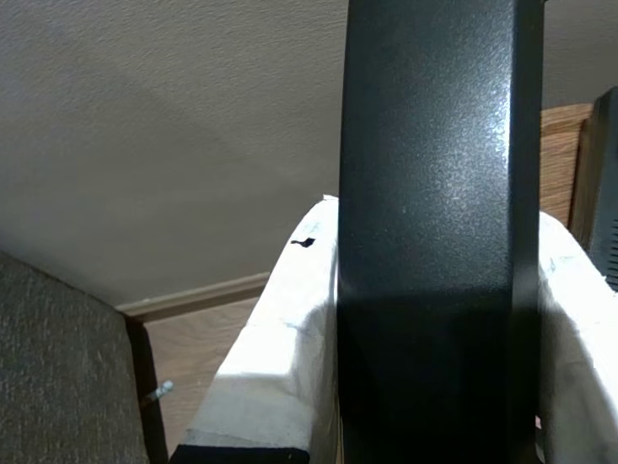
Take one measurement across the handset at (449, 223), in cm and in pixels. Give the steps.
Physical size ~ 3.2 cm
Endpoints: (340, 214), (537, 232)
Size in pixels = sqrt((537 - 340)**2 + (232 - 214)**2) = 198 px
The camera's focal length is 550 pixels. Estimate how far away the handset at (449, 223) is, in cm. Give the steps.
Distance = focal length * physical size / size in pixels = 550 * 3.2 / 198 = 8.9 cm
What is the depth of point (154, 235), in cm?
64.1
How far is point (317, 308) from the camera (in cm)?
8.4
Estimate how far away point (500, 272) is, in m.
0.084
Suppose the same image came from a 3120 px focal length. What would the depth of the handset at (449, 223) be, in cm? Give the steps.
Distance = focal length * physical size / size in pixels = 3120 * 3.2 / 198 = 50.4 cm
